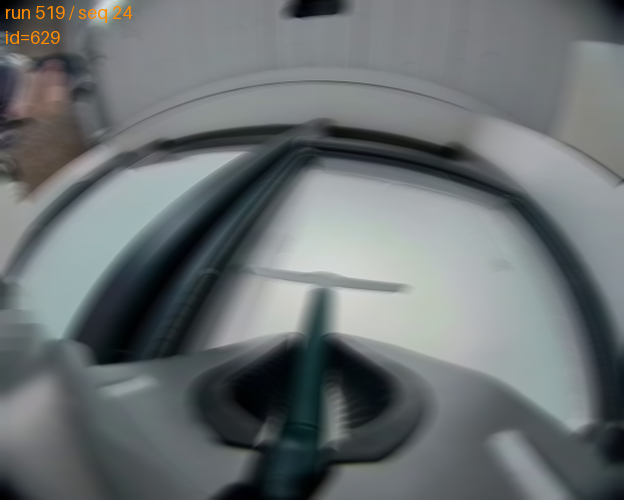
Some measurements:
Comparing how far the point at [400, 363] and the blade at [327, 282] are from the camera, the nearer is the point at [400, 363].
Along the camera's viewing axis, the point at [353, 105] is 90.8 cm out.
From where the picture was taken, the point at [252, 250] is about 26.6 cm away.
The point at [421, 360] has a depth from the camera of 5.9 cm.
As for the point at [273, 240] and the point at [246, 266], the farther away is the point at [273, 240].
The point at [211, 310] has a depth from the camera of 18.4 cm.
